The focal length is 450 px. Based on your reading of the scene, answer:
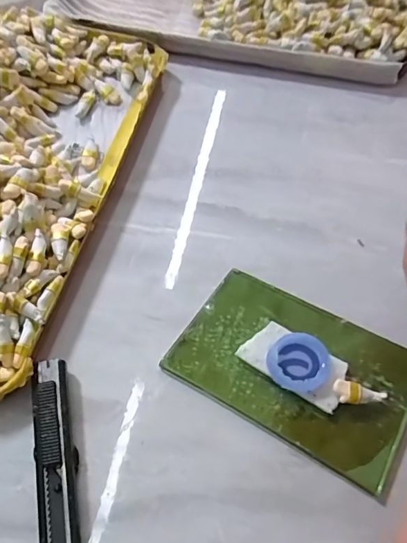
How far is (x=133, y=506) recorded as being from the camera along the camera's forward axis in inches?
6.63

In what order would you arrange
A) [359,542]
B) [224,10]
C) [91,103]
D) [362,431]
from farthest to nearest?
1. [224,10]
2. [91,103]
3. [362,431]
4. [359,542]

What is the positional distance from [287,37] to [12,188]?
0.204 metres

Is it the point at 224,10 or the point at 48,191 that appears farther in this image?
the point at 224,10

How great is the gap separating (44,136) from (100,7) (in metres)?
0.133

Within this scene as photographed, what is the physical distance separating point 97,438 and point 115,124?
186mm

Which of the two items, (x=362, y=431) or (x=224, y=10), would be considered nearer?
(x=362, y=431)

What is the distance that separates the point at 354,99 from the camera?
0.312 metres

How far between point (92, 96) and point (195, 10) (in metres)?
0.108

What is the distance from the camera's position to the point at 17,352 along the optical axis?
0.616ft

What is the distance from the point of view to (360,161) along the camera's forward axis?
0.284 m

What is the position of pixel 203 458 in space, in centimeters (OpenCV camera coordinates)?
(0.0, 8.0, 18.2)

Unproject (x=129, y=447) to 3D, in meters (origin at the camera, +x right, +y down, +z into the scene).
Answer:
(-0.032, 0.076, 0.181)

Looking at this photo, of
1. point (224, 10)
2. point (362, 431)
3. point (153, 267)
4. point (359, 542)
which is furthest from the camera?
point (224, 10)

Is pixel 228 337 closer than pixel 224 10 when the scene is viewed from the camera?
Yes

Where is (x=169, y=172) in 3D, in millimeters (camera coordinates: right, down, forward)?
(-20, -53, 270)

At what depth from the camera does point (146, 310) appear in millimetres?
220

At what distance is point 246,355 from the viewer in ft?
0.665

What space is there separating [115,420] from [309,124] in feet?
0.694

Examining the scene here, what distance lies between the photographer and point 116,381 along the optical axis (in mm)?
198

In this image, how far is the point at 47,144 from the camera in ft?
0.859

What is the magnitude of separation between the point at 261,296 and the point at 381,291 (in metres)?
0.061

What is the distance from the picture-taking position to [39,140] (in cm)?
26.0
